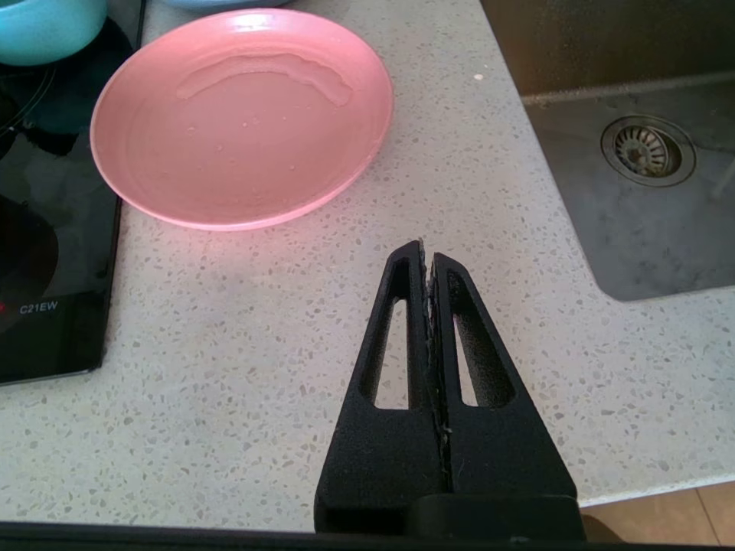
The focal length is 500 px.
**Question:** Give me the range from the camera to the salmon-pink plate at pixel 243,114.
**Answer:** 0.371 m

**Question:** Give me the range from the camera to pixel 309,223.
**Answer:** 0.315 m

**Question:** Give me the range from the camera to pixel 31,281.
**Answer:** 0.307 m

**Question:** Give me the range from the camera to pixel 209,128.
**Answer:** 0.365 m

